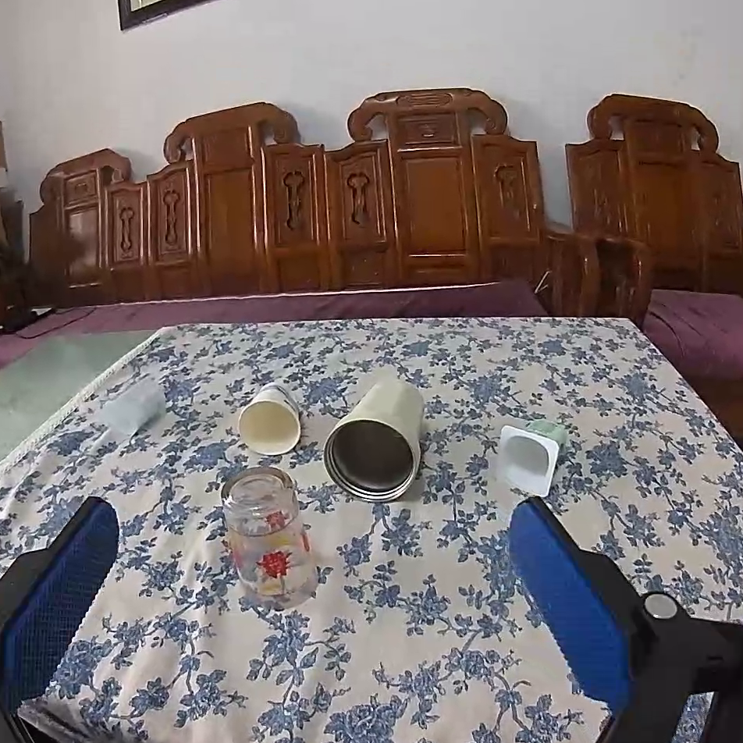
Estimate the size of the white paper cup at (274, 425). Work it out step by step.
Physical size ≈ 7.2 cm
Edge pixels: (251, 402), (294, 446)
Apparent size = √((294 − 251)² + (446 − 402)²) = 62 px
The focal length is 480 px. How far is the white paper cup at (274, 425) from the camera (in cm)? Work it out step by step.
Depth = focal length × physical size ÷ apparent size = 480 × 7.2 ÷ 62 = 55.7 cm
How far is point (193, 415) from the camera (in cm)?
66.5
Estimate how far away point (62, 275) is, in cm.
191.5
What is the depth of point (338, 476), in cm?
47.1
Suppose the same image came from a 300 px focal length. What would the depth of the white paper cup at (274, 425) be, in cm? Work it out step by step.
Depth = focal length × physical size ÷ apparent size = 300 × 7.2 ÷ 62 = 34.8 cm
